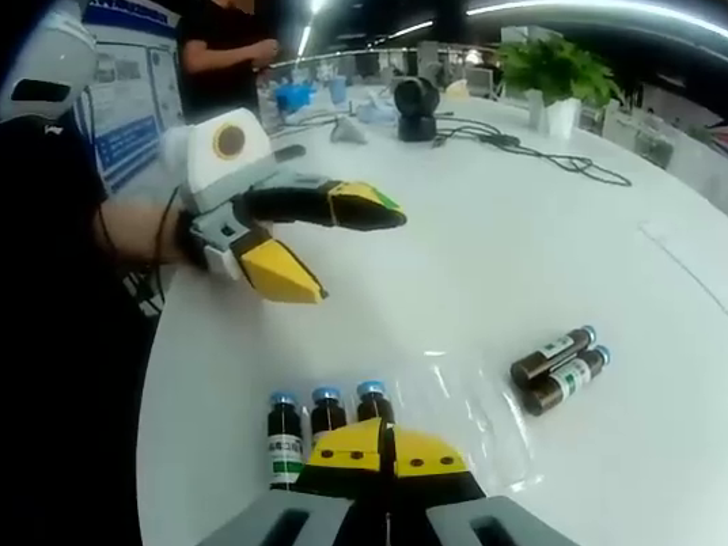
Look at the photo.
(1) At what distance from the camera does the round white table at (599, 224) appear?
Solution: About 257 mm.
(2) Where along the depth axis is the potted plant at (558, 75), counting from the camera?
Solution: About 458 mm.
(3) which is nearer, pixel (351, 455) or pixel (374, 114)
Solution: Pixel (351, 455).
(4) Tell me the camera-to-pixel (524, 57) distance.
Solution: About 484 mm.
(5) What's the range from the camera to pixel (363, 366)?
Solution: About 172 mm.
